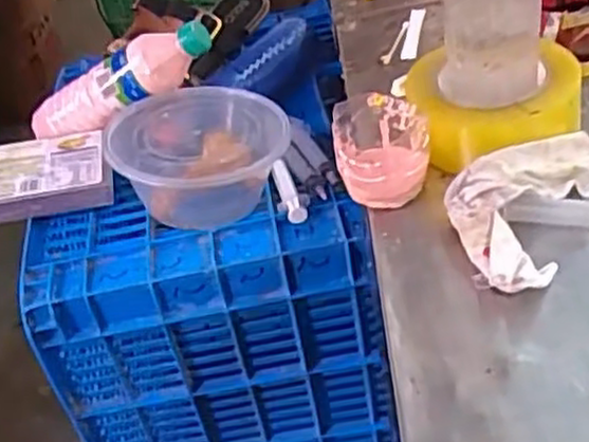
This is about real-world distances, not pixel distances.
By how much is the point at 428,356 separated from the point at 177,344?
0.358m

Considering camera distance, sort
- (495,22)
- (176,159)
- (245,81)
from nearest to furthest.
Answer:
(495,22) → (176,159) → (245,81)

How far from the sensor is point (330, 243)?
70.3 cm

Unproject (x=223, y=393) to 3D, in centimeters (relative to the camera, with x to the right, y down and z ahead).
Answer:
(-7.3, 17.6, 81.1)

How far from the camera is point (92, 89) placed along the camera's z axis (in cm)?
80.4

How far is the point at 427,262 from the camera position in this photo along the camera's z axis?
516mm

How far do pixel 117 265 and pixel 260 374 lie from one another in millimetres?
186

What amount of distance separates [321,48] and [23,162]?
1.160 ft

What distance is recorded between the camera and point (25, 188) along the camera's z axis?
76.9 centimetres

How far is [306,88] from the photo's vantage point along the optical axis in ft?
2.916

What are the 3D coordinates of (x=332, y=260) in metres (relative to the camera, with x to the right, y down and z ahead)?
(0.034, 0.035, 0.714)

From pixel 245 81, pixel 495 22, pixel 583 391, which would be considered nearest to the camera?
pixel 583 391

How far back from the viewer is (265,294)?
73.1cm

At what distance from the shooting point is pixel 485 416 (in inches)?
16.67

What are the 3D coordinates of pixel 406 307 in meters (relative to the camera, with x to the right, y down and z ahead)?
(0.068, 0.052, 0.488)

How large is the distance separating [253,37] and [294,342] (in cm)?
35.8

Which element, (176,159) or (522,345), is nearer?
(522,345)

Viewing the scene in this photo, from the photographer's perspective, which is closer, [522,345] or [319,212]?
[522,345]

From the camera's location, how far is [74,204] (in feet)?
2.532

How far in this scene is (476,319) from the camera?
469mm

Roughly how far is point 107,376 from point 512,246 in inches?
17.76

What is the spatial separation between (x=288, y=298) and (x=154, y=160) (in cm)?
17.8
